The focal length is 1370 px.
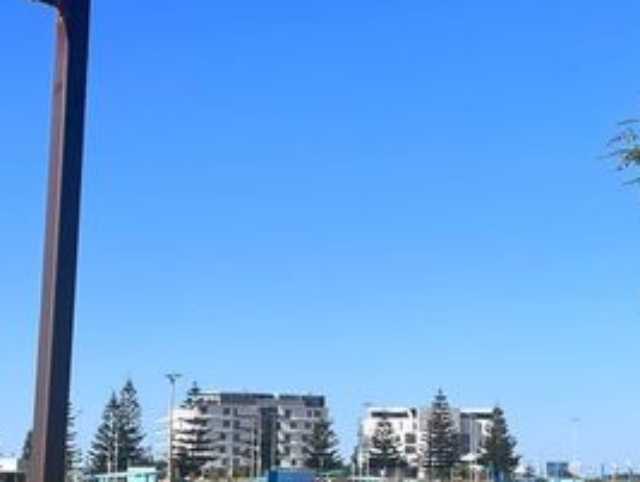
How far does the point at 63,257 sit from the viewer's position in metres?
5.30

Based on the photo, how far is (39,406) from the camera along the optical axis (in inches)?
206

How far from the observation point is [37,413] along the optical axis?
5204mm

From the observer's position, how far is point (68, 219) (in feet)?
17.6

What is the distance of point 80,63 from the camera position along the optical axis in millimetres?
5463

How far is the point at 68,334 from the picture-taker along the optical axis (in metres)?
5.26
